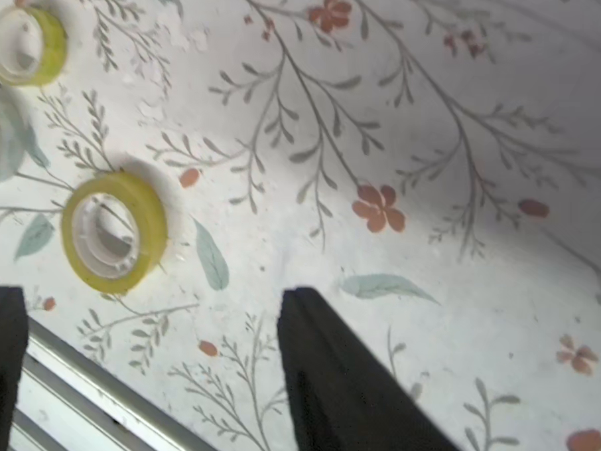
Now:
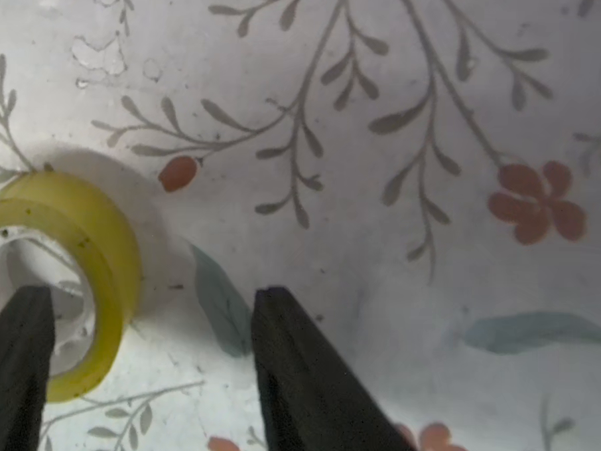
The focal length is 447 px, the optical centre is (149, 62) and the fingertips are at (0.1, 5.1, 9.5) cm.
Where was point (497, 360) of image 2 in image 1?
[361, 302]
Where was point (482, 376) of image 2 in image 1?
[353, 312]
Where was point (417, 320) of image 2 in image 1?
[316, 274]
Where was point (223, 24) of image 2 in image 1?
[215, 97]
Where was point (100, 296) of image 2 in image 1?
[141, 238]
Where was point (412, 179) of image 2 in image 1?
[312, 190]
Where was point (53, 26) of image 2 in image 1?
[129, 92]
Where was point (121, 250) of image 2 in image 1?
[156, 217]
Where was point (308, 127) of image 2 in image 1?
[257, 156]
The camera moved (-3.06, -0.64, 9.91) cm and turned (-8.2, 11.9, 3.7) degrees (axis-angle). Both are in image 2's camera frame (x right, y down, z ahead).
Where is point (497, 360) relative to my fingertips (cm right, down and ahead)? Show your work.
Same point in image 1: (361, 302)
Lens distortion: small
With the camera's turn undone = (361, 302) rotated by (8.2, -11.9, -3.7) degrees = (258, 202)
Parallax in x = 258 - 497 = -239 px
Pixels from centre = 258 - 149 = 109 px
Depth = (focal length * move right - pixels from centre * move ahead) / parallax = (447 * (-3.06) - 109 * 9.91) / (-239) = (-1367.82 - 1080.19) / (-239) = -2448.01 / (-239) = 10.2 cm
Right of the camera ≈ 8.0 cm
Down from the camera ≈ 6.3 cm
From the fingertips = (right, down, depth) - fingertips = (8.0, 6.3, 10.2) - (0.1, 5.1, 9.5) = (7.9, 1.2, 0.7) cm
Between the fingers? no
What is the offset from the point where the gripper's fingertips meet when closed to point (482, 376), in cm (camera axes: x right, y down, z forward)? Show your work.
Same point in image 1: (353, 312)
Lens distortion: small
With the camera's turn undone = (353, 312) rotated by (8.2, -11.9, -3.7) degrees = (252, 211)
Parallax in x = 252 - 482 = -230 px
Pixels from centre = 252 - 149 = 103 px
Depth = (focal length * move right - pixels from centre * move ahead) / parallax = (447 * (-3.06) - 103 * 9.91) / (-230) = (-1367.82 - 1020.73) / (-230) = -2388.55 / (-230) = 10.4 cm
Right of the camera ≈ 7.8 cm
Down from the camera ≈ 6.8 cm
From the fingertips = (right, down, depth) - fingertips = (7.8, 6.8, 10.4) - (0.1, 5.1, 9.5) = (7.7, 1.7, 0.9) cm
Between the fingers? no
